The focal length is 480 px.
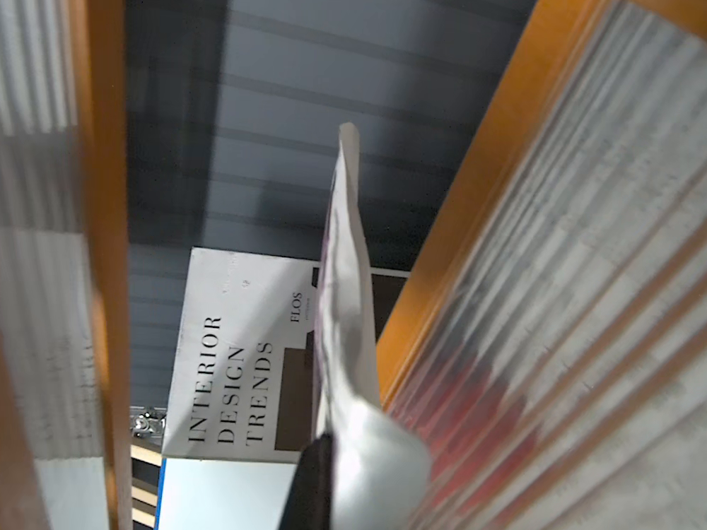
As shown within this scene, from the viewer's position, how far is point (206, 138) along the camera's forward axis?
46.0 centimetres

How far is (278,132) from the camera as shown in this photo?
462 millimetres

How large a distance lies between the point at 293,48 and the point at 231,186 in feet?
0.541

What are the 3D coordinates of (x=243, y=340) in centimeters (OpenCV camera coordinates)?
(-10.2, 6.1, 44.8)

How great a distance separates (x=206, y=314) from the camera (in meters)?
0.442

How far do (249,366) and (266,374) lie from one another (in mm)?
16

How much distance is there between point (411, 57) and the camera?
422mm

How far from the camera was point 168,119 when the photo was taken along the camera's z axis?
0.444 m

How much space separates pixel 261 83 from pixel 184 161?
0.120 meters

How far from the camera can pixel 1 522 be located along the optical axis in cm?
11.1

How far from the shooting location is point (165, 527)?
45.1 cm

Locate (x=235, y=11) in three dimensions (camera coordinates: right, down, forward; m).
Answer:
(-0.099, -0.199, 0.374)

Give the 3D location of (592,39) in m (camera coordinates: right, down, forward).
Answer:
(0.066, -0.058, 0.125)

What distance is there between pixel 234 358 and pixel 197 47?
0.262m

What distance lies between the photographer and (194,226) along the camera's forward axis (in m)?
0.543

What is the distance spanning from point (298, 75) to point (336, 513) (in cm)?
40.2

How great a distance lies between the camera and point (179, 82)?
41.6cm

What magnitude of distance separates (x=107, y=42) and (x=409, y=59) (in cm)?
34.3
